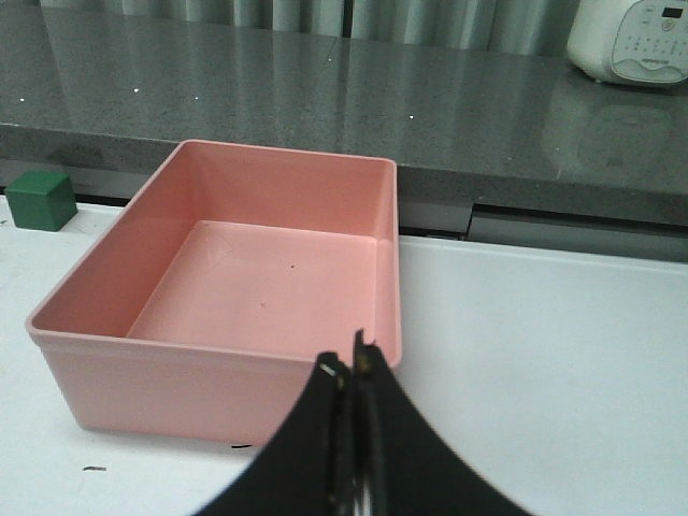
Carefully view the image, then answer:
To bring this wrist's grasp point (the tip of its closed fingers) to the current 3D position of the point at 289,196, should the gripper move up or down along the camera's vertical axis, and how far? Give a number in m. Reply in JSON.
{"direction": "up", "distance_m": 0.089}

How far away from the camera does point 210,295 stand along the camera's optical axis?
1.707 ft

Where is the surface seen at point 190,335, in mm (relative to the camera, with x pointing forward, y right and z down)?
(472, -133, 80)

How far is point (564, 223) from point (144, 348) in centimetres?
49.9

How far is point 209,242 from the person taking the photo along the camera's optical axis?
597mm

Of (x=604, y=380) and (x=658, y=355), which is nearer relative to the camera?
(x=604, y=380)

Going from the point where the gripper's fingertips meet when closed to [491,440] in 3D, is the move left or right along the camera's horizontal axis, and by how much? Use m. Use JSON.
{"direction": "right", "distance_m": 0.113}

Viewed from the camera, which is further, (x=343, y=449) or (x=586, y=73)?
(x=586, y=73)

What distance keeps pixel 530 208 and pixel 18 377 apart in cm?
53.3

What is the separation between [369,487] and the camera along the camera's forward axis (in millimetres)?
80

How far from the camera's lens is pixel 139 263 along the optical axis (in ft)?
1.580

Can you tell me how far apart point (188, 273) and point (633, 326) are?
0.453 meters

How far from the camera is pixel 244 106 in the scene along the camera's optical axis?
720 mm

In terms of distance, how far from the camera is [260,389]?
0.347m

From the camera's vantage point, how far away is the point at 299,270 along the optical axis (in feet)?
1.855

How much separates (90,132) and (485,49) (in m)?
0.854

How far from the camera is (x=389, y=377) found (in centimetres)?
9.8

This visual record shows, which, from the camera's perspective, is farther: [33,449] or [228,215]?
[228,215]

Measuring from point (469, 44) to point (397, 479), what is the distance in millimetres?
1179

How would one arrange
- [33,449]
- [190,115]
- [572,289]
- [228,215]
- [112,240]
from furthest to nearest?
[190,115], [228,215], [572,289], [112,240], [33,449]

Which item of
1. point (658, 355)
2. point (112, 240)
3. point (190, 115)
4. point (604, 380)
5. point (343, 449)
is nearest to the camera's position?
point (343, 449)

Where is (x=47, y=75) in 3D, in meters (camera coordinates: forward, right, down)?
(0.754, -0.413, -0.240)

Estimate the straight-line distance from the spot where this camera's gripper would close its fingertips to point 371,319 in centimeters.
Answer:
39.5

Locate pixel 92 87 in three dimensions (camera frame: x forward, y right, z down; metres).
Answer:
(0.731, -0.339, -0.216)

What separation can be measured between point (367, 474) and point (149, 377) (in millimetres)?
295

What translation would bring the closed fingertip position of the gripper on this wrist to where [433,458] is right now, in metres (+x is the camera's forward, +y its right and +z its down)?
(-0.043, 0.010, -0.003)

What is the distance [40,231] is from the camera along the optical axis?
0.599 metres
